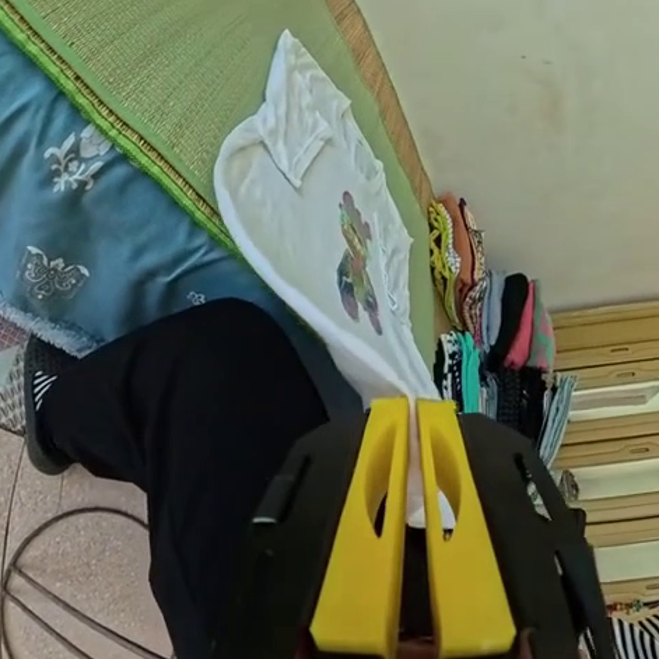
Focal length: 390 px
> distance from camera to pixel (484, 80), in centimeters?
From the lens, pixel (484, 80) is about 109.0 cm away.
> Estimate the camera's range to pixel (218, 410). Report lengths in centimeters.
In this image, the depth of pixel (218, 410) is roughly 33.6 cm.
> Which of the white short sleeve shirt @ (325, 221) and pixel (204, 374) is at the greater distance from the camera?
Out of the white short sleeve shirt @ (325, 221) and pixel (204, 374), the one further from the camera is the white short sleeve shirt @ (325, 221).
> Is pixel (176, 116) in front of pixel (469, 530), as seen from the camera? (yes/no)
no
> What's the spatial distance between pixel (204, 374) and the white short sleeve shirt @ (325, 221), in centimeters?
A straight line from pixel (204, 374) to the white short sleeve shirt @ (325, 221) would be 34.5 cm long.
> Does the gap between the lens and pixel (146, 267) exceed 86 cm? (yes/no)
no
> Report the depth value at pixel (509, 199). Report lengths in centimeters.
Seen from the camera, pixel (509, 199) lies at a depth of 144.6 cm.
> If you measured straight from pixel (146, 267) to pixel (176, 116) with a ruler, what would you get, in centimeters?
Pixel (146, 267) and pixel (176, 116) are 15.1 cm apart.
